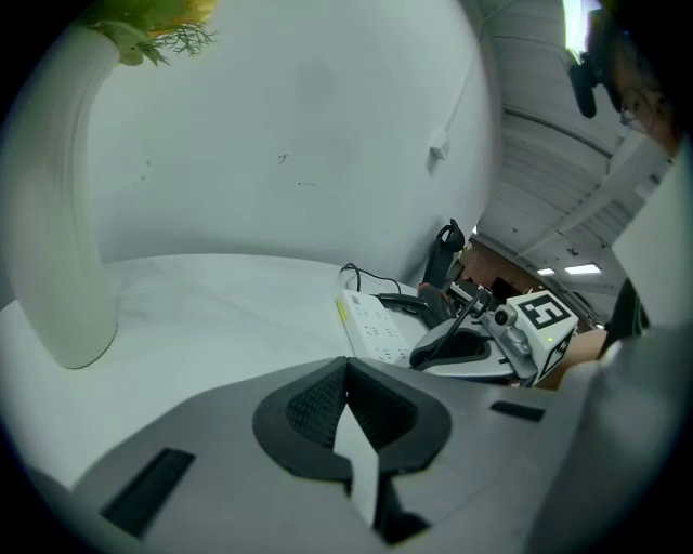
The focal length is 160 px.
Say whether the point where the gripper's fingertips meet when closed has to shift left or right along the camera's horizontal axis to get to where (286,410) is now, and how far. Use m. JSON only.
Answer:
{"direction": "left", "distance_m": 0.030}

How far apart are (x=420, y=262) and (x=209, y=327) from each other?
3.921 ft

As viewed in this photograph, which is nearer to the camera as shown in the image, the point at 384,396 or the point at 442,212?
the point at 384,396

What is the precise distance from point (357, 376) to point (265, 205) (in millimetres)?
362

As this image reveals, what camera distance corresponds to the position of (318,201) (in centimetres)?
39.3

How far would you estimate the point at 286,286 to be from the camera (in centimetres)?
29.5

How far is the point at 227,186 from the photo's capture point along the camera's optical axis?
0.809 feet

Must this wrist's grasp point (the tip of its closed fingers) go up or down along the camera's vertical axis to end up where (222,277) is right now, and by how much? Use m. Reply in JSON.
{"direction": "up", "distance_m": 0.053}

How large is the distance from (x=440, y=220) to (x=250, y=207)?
1078mm

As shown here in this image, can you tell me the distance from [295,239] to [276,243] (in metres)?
0.050

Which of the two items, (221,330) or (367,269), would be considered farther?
(367,269)

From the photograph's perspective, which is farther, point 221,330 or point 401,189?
point 401,189

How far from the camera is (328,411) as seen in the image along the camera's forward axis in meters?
0.075

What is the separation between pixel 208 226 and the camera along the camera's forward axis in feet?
0.853

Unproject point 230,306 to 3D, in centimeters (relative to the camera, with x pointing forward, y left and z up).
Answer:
(19.4, 16.0, -4.0)

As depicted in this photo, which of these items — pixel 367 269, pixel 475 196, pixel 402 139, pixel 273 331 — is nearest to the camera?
pixel 273 331

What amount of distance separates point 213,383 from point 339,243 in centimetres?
47.3

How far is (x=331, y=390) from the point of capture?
0.262 ft

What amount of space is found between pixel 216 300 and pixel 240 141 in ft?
0.926

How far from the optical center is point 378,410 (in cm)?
7.0

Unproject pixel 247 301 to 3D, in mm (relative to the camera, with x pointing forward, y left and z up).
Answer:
(218, 148, -35)

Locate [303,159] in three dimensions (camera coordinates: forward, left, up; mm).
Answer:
(308, 96, 261)

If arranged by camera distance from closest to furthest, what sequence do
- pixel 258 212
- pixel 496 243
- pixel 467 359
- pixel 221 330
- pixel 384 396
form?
pixel 384 396
pixel 467 359
pixel 221 330
pixel 258 212
pixel 496 243

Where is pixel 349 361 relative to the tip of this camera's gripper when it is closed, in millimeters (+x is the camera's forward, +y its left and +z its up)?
(-8, 7, -3)

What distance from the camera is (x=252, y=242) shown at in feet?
1.122

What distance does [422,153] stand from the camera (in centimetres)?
51.5

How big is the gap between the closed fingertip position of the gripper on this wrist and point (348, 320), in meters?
0.153
